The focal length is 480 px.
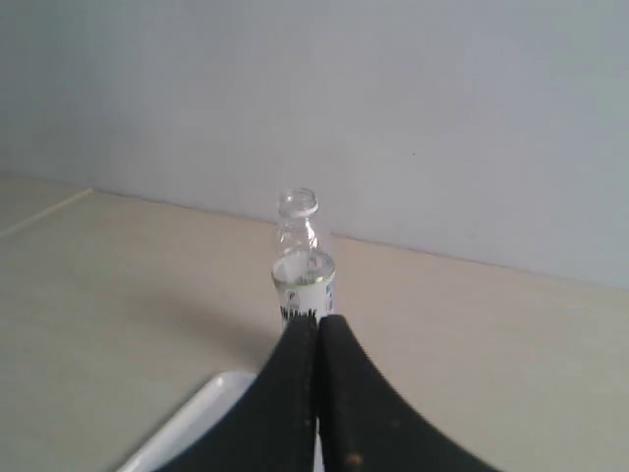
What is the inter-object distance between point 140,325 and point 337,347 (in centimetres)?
65.2

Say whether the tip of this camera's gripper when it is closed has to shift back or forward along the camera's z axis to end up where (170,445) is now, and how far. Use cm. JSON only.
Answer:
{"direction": "forward", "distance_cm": 39.2}

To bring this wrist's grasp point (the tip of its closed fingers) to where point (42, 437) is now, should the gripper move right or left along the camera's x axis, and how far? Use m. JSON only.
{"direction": "left", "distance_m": 0.296}

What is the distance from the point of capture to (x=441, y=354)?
60.6 cm

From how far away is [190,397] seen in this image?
567 millimetres

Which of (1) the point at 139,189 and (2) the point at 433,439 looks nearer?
(2) the point at 433,439

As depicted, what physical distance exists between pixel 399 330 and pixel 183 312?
0.311 metres

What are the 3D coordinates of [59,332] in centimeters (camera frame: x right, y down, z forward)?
(-35.5, 16.3, 68.3)

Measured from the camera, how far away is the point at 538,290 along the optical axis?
711 mm

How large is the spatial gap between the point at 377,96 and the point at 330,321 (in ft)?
2.111

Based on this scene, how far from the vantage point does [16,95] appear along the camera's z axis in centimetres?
110.6

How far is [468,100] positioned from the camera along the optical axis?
66.2 cm

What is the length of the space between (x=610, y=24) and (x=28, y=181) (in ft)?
4.045

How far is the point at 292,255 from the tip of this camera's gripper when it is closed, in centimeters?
37.7

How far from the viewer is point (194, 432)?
52.6 centimetres

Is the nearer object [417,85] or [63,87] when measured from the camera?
[417,85]

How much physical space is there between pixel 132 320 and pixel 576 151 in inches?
25.46

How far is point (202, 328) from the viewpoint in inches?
26.51

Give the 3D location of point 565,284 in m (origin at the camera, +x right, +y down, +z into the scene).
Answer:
(0.371, 0.100, 0.719)

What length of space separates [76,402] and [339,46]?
1.892ft

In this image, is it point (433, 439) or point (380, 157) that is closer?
point (433, 439)

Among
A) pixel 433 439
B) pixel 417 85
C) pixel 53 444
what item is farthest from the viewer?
pixel 417 85

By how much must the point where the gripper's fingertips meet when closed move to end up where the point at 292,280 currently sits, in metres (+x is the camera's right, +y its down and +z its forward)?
(-0.023, 0.033, 0.384)

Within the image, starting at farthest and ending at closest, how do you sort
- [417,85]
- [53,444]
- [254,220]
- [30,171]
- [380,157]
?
1. [30,171]
2. [254,220]
3. [380,157]
4. [417,85]
5. [53,444]

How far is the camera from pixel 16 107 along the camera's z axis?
1.128m

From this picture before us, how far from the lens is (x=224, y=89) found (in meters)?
0.837

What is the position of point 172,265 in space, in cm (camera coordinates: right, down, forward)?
(-23.9, 8.2, 82.4)
